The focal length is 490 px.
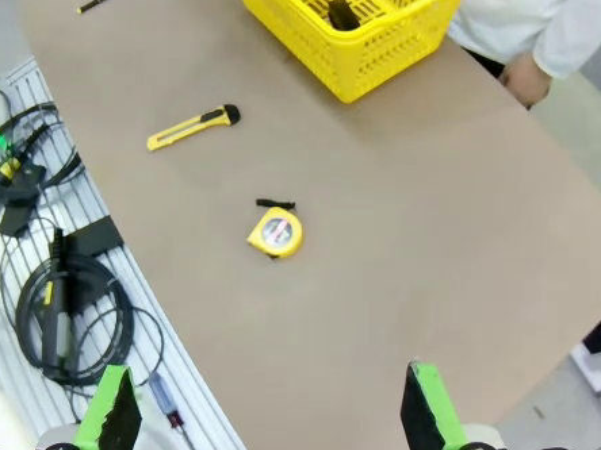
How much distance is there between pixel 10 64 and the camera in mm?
2021

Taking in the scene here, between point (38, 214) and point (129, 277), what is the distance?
0.820 ft

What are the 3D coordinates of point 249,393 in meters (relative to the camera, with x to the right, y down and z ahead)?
(-0.059, 0.204, 0.569)

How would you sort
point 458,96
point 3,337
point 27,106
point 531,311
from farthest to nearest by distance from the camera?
1. point 27,106
2. point 3,337
3. point 458,96
4. point 531,311

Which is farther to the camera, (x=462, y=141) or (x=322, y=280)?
(x=462, y=141)

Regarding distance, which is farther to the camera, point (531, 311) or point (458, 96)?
point (458, 96)

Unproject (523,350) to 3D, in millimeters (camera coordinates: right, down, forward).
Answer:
(281, 156, 562)

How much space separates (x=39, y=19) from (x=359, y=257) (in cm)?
79.4

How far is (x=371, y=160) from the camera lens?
0.668 meters

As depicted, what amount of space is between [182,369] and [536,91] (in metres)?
0.726

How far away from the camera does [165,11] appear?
81.0cm

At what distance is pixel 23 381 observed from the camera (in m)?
0.729

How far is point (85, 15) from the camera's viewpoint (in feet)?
2.732

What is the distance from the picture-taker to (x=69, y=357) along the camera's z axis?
712 mm

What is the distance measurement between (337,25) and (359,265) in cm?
37.4

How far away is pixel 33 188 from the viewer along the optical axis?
32.79 inches

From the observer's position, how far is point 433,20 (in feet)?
1.978

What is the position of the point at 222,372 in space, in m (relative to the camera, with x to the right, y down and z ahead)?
(-0.094, 0.181, 0.581)

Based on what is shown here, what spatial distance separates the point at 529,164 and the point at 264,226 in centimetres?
38.5

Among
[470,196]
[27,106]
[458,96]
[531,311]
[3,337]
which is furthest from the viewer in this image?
[27,106]

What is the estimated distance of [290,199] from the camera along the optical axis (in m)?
0.657

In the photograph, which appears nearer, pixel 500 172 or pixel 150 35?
pixel 500 172

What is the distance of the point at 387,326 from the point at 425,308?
5.2 cm
